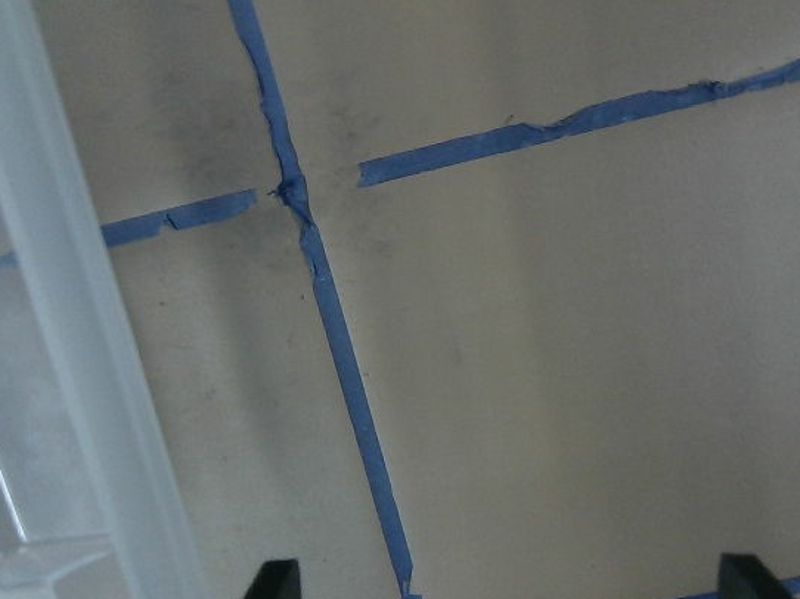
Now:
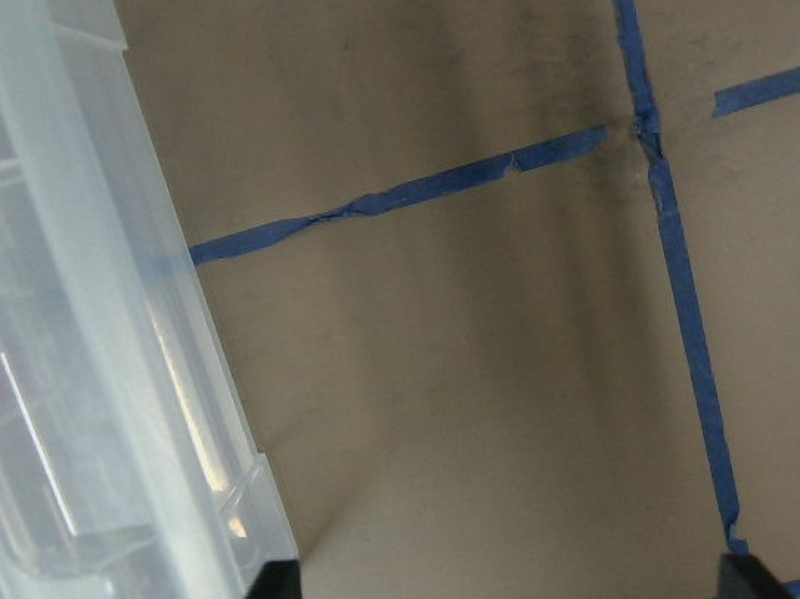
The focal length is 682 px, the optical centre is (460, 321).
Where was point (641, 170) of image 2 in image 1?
[292, 236]
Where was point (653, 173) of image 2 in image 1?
[304, 239]
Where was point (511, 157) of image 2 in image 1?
[164, 215]
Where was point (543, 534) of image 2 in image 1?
[224, 583]
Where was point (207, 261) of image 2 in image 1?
out of view
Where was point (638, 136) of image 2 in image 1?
[286, 202]
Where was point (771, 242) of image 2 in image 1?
[423, 312]
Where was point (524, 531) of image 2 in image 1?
[205, 579]
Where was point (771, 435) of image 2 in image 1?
[437, 497]
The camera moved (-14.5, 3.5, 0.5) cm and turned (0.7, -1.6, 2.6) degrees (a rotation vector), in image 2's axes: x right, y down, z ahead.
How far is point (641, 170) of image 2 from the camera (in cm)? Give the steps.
Match in image 1: (292, 236)
Lens distortion: small
Without the rotation = (292, 236) rotated by (-0.7, 1.6, -2.6) degrees = (309, 252)
Shift in x = 309 − 641 = -332 px
Pixels from centre = 309 − 460 = -151 px
Depth = (focal length × move right − pixels from centre × move ahead) ÷ shift = (682 × (-14.5) − (-151) × 0.5) ÷ (-332) = (-9889 − (-75.5)) ÷ (-332) = -9813.5 ÷ (-332) = 29.6 cm
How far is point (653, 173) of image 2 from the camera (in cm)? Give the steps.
Match in image 1: (304, 239)
Lens distortion: small
Without the rotation = (304, 239) rotated by (-0.7, 1.6, -2.6) degrees = (321, 255)
Shift in x = 321 − 653 = -332 px
Pixels from centre = 321 − 460 = -139 px
Depth = (focal length × move right − pixels from centre × move ahead) ÷ shift = (682 × (-14.5) − (-139) × 0.5) ÷ (-332) = (-9889 − (-69.5)) ÷ (-332) = -9819.5 ÷ (-332) = 29.6 cm
